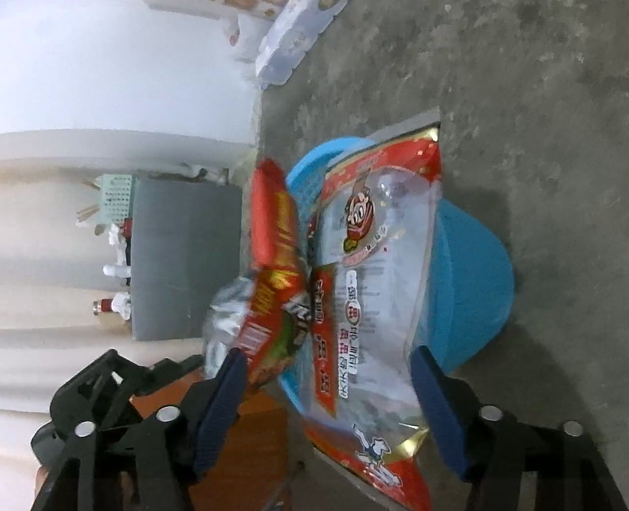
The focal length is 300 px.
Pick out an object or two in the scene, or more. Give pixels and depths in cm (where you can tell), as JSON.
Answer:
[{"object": "grey cabinet", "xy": [185, 261], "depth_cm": 93.3}, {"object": "basket", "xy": [474, 291]}]

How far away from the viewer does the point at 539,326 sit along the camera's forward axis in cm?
22.7

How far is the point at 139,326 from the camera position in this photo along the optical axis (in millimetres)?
848

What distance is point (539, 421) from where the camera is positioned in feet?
0.682

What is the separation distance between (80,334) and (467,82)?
1.341 meters

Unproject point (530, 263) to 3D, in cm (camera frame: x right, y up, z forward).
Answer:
(21.4, -0.4, 24.3)

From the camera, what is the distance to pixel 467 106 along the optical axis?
31.0cm

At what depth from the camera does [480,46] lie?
280 mm

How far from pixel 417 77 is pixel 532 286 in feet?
1.114

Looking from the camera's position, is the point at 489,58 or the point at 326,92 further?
the point at 326,92

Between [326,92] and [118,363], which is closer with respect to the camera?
[118,363]

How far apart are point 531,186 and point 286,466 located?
88.0 centimetres

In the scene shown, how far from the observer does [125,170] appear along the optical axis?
2.935ft

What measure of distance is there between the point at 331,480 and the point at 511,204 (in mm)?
635

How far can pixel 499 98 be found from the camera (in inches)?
10.61

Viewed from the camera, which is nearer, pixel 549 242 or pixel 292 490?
pixel 549 242

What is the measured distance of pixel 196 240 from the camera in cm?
95.5

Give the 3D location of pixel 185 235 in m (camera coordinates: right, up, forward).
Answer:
(-0.429, 0.070, 0.937)
